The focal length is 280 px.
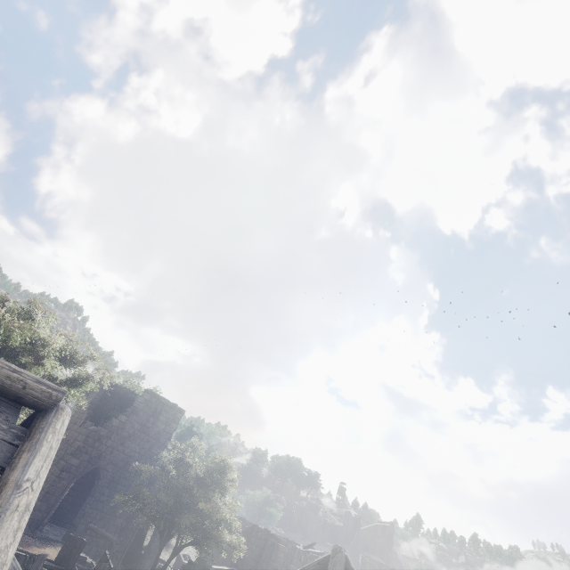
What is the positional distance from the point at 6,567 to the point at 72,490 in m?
28.0

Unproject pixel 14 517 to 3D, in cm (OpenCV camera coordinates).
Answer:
(-290, 250, 306)

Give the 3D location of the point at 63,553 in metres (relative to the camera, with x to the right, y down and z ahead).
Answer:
(-6.22, 7.55, 8.02)

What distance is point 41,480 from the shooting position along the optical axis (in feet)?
11.9

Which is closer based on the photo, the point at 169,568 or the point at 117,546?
the point at 117,546

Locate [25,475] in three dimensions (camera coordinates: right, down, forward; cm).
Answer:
(-318, 233, 349)

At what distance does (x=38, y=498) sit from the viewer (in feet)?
57.6

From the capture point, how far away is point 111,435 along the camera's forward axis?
20.7 metres

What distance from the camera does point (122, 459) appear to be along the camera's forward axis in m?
21.0

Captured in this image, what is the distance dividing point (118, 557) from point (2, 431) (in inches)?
1004

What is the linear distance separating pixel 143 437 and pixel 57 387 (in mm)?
21466

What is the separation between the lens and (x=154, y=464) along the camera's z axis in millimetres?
22453

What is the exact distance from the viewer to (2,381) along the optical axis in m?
4.37

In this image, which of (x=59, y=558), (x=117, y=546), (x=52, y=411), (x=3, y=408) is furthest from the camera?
(x=117, y=546)

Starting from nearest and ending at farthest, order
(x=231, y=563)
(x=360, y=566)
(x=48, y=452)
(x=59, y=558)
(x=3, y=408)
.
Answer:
(x=48, y=452), (x=3, y=408), (x=59, y=558), (x=231, y=563), (x=360, y=566)

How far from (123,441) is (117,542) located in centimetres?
816

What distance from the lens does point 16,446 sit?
3.98 metres

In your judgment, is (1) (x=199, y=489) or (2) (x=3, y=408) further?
(1) (x=199, y=489)

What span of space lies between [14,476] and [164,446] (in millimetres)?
23612

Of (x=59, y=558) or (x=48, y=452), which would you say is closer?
(x=48, y=452)

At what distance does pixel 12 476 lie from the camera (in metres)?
3.44

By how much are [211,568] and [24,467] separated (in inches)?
690

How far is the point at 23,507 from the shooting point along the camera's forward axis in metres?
3.21
